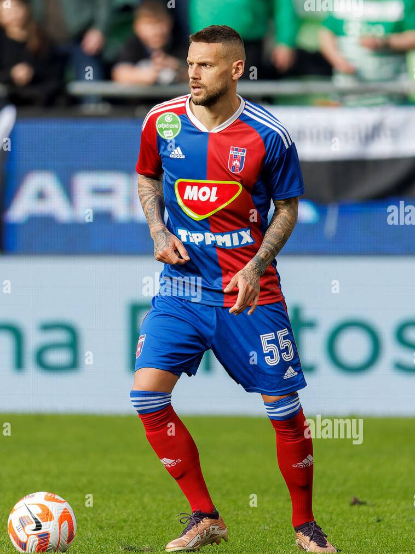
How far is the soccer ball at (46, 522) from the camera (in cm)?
630.9
